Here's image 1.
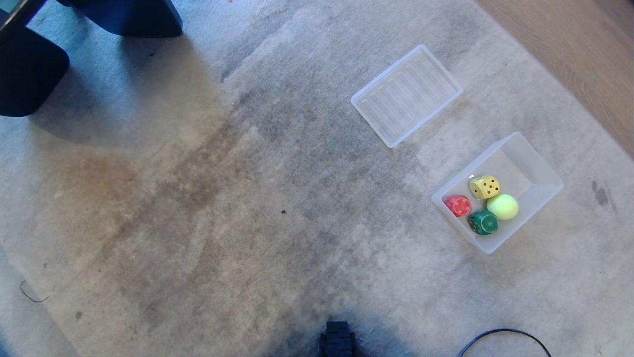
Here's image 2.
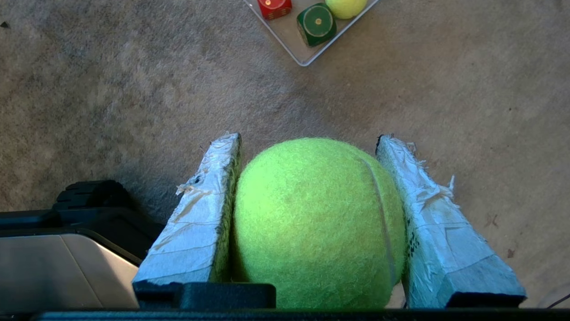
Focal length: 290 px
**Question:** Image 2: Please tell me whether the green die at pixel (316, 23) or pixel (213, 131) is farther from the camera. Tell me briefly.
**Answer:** That's pixel (213, 131).

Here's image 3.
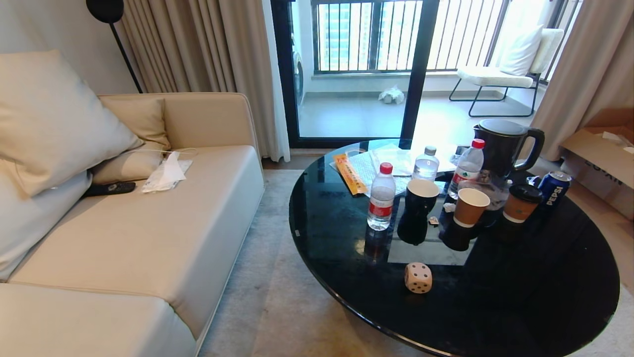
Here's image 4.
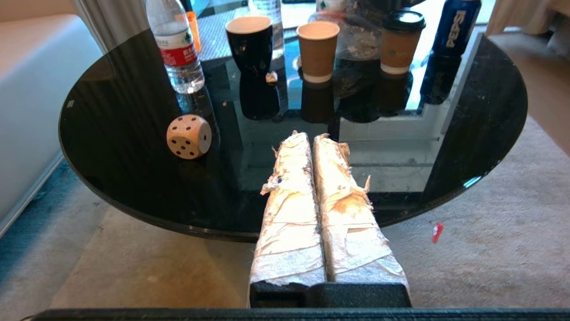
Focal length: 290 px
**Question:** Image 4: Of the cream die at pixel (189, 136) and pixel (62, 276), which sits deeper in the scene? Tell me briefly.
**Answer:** Pixel (62, 276) is more distant.

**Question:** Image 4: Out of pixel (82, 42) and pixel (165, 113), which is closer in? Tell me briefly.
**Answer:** Pixel (165, 113) is nearer the lens.

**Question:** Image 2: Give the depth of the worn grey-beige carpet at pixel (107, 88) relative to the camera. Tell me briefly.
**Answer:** Somewhere near 51.9 cm.

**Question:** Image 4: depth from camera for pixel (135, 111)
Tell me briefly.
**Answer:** That's 55.8 cm.

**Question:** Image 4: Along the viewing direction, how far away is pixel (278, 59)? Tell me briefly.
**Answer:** Looks like 66.8 cm.

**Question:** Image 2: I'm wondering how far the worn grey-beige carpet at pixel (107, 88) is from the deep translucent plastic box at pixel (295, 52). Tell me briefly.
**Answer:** Roughly 34.3 cm.

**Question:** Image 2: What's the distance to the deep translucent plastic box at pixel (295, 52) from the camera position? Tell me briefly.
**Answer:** I'd estimate 50.3 cm.

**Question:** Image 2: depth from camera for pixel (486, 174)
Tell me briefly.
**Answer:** Somewhere near 55.0 cm.

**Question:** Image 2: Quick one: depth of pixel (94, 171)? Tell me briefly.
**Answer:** Maybe 55.0 cm.

